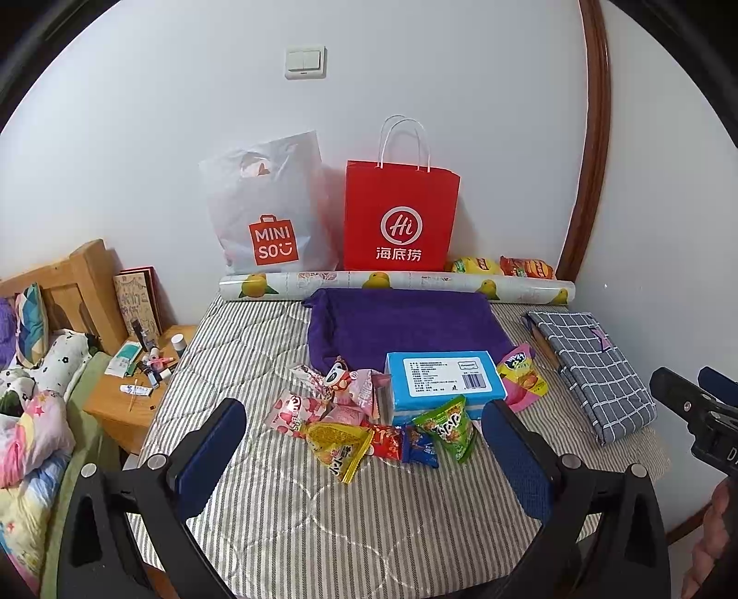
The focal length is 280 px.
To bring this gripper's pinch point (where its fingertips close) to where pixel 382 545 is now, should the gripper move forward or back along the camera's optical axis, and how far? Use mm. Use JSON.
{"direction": "forward", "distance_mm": 98}

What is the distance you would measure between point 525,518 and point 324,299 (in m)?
0.484

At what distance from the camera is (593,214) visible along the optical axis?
23.50 inches

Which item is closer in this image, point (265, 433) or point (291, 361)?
point (265, 433)

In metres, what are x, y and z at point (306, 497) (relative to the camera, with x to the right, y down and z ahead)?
(-0.065, 0.199, 0.269)

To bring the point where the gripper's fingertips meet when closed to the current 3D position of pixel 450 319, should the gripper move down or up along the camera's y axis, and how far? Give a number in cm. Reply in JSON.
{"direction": "up", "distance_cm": 3.7}

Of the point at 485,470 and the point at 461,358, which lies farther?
the point at 461,358

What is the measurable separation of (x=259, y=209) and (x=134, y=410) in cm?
55.0

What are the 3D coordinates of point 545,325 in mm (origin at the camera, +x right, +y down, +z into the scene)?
(374, 11, 499)

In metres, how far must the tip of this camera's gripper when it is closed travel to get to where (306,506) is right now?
0.224

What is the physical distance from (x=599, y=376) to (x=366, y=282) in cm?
50.9

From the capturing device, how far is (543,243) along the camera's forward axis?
716 mm

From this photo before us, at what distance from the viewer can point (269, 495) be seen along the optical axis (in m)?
0.266

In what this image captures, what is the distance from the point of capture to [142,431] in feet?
1.565

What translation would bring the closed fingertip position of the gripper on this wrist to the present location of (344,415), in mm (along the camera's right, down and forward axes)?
(-24, 85, 212)

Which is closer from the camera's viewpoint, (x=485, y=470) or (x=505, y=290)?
(x=485, y=470)

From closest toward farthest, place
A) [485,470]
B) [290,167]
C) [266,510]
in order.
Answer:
[266,510]
[485,470]
[290,167]

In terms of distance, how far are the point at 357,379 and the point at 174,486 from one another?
0.909ft

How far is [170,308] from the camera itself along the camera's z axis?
0.737 meters

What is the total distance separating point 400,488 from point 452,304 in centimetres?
39.3

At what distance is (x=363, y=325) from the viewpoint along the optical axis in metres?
0.526

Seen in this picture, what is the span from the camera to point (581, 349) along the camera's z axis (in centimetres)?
45.6

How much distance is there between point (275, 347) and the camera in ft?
1.539

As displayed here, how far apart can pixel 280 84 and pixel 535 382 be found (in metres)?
0.760

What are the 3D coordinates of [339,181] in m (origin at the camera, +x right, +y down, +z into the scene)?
(-0.057, -0.316, 0.589)

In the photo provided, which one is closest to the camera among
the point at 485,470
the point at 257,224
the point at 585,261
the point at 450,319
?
the point at 485,470

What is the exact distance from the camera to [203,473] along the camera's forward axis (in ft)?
0.228
